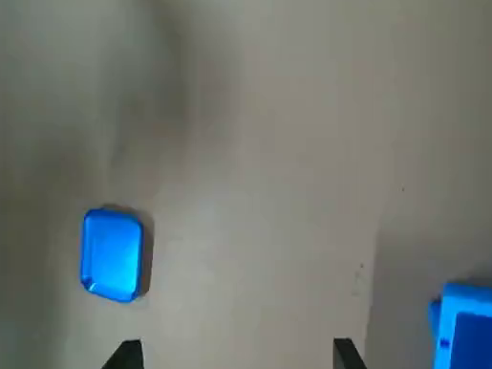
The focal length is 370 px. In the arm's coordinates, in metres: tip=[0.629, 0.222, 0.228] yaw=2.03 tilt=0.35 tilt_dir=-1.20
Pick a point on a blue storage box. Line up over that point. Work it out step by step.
Blue storage box: pixel (112, 233)
Going straight down, the gripper lands at: (331, 252)
Gap right in the image ≈ -0.264 m
Gap up in the image ≈ 0.009 m
Image right, in the arm's axes = (cos(yaw), sin(yaw)) = (cos(2.03), sin(2.03)) = (-0.443, 0.896)
Image up, in the arm's axes = (-sin(yaw), cos(yaw)) = (-0.896, -0.443)
Move = gap right × image right + gap up × image up = -0.264 × (-0.443, 0.896) + 0.009 × (-0.896, -0.443) = (0.109, -0.241) m
Target = tip + move = (0.629, 0.222) + (0.109, -0.241) = (0.738, -0.019) m
Length of the move = √(0.109² + (-0.241)²) = 0.265 m
Already lined up (within 0.02 m)? 0.265 ≥ 0.02, so no
